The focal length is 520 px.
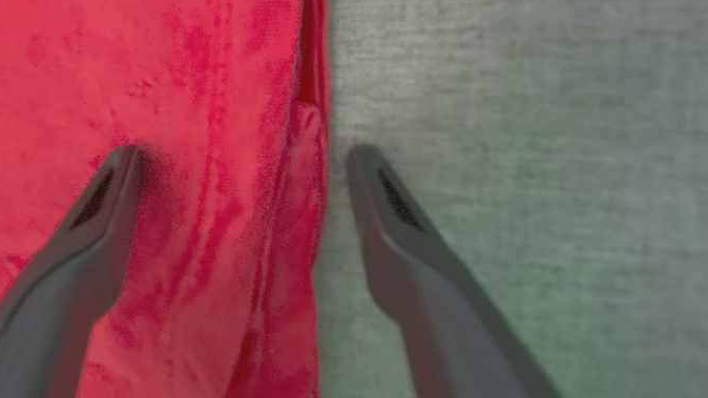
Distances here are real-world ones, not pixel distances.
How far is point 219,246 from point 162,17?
0.048 metres

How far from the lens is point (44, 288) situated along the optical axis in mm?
68

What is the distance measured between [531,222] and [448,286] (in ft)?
0.098

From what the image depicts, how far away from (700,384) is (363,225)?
64mm

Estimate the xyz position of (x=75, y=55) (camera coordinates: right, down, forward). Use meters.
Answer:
(-0.060, -0.031, 0.099)

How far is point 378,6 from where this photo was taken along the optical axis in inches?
3.72

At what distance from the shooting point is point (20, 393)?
57 millimetres

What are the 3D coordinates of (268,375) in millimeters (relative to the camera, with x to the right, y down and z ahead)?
(-18, 36, 110)

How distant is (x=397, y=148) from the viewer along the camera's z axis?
10.0 cm

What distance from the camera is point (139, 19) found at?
0.095 meters

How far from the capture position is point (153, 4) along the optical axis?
0.094m

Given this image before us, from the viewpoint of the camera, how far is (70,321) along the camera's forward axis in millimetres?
68

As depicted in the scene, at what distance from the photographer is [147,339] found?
0.367ft

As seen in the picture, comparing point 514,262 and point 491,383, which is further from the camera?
point 514,262

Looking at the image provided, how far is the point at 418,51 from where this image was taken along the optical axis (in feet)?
0.315

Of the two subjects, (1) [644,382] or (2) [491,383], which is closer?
(2) [491,383]

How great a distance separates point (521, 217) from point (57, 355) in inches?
3.13

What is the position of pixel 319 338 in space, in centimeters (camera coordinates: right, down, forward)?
(-0.7, 2.8, 11.0)
